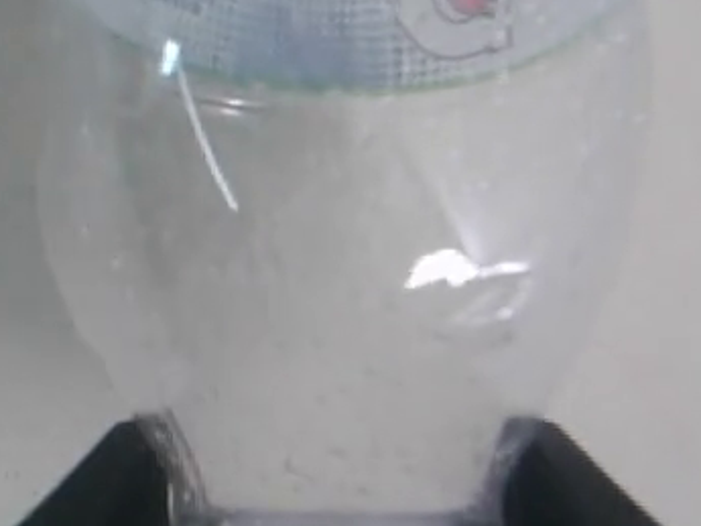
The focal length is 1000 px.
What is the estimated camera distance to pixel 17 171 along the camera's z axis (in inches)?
5.90

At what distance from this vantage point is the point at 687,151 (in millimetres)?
177

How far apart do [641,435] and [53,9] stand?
0.117 m

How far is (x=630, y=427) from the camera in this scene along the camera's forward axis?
0.168 metres

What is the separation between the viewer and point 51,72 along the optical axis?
152 millimetres

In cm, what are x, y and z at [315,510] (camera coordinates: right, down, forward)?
(-0.3, 2.3, 9.6)

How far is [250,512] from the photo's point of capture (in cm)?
9.4

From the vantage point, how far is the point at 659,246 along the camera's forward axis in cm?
17.3

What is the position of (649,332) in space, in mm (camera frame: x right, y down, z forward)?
(50, 12, 171)

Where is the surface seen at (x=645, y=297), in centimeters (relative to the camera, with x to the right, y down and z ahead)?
(5.0, 0.6, 17.2)

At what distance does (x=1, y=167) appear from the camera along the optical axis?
14.9 cm

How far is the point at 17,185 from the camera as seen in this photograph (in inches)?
5.89

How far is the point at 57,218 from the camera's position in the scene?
0.150 m
